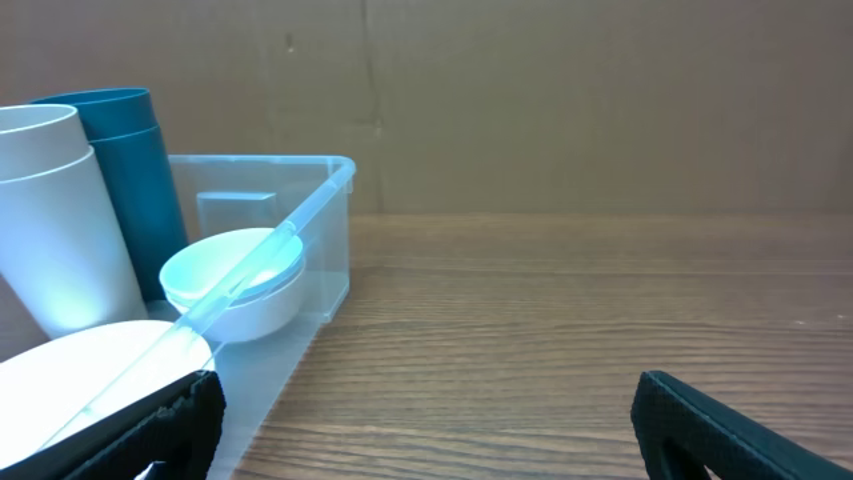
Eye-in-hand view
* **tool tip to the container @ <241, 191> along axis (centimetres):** 36
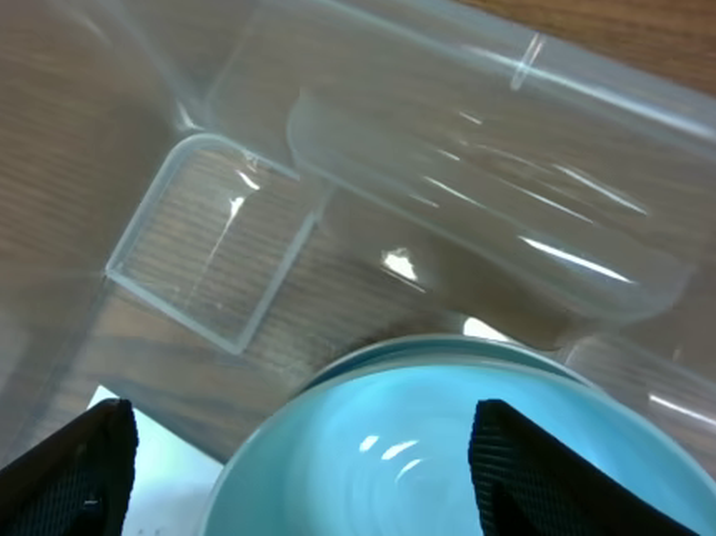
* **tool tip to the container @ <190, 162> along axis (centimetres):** 16
